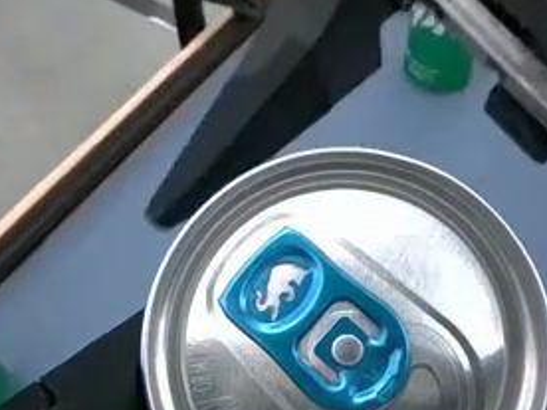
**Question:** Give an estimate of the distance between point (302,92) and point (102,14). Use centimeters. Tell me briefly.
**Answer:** That's roughly 193.5cm.

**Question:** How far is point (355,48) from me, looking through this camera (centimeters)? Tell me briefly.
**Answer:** Point (355,48) sits about 15.7cm away.

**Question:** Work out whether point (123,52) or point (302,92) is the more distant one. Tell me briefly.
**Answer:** Probably point (123,52).

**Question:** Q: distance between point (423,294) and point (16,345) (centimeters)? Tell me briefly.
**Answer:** It comes to 44.5cm.

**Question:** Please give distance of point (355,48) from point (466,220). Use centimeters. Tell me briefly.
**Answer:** I get 7.7cm.

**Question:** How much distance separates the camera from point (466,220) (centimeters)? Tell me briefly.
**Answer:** 9.1cm or so.

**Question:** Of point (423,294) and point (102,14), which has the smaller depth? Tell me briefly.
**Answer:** Point (423,294) sits closer.

